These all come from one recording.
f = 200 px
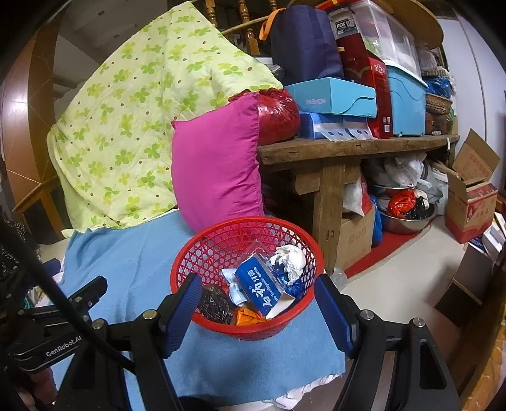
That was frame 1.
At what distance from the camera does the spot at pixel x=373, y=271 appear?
about 858 millimeters

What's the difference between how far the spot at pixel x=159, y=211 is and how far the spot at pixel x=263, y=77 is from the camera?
about 390 millimeters

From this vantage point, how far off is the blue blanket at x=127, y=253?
about 601 millimeters

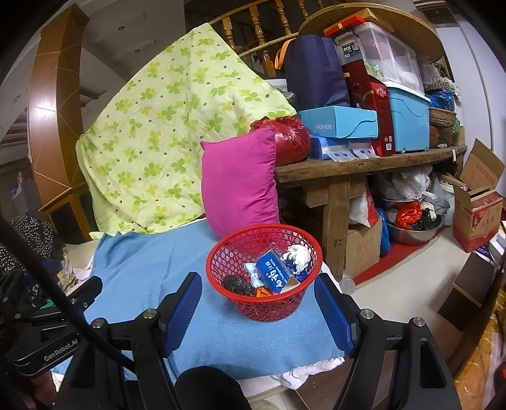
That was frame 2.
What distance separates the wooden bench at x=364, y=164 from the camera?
about 589 millimeters

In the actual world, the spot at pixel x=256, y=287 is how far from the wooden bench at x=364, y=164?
about 550 millimeters

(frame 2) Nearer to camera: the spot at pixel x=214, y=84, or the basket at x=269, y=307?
the basket at x=269, y=307

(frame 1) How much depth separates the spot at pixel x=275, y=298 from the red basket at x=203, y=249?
about 127 millimeters

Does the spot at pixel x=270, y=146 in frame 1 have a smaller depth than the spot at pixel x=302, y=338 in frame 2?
no

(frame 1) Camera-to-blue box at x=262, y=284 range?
about 262 millimeters

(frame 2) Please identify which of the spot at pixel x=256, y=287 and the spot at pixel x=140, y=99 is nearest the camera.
the spot at pixel x=256, y=287

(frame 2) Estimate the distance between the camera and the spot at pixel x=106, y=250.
about 757 millimeters

